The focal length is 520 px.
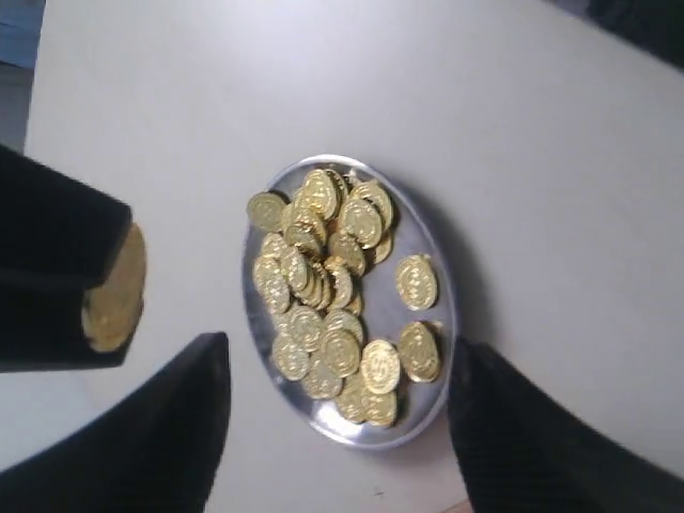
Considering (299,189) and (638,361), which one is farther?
(299,189)

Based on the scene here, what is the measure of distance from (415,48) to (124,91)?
380 mm

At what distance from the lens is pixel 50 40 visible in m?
0.700

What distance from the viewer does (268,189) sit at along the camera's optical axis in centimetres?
39.6

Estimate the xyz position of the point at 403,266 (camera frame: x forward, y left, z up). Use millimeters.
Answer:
(327, -40, -21)

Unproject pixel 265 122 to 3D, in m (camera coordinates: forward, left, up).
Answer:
(0.414, 0.058, 0.087)

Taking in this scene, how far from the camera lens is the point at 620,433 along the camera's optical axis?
0.252 m

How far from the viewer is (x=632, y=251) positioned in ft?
0.788

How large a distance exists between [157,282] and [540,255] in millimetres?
420

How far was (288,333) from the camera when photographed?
40.6 centimetres

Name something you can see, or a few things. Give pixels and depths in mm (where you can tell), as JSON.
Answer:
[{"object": "plate", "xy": [448, 310], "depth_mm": 307}, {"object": "held coin", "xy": [112, 290]}]

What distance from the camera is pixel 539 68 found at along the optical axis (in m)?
0.263

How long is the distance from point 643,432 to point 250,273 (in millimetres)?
288

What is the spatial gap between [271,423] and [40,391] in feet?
1.445

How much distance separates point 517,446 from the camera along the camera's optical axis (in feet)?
0.265

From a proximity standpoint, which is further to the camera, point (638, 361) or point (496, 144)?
point (496, 144)

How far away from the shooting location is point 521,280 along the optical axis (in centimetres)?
27.8

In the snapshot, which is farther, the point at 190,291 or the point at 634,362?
the point at 190,291
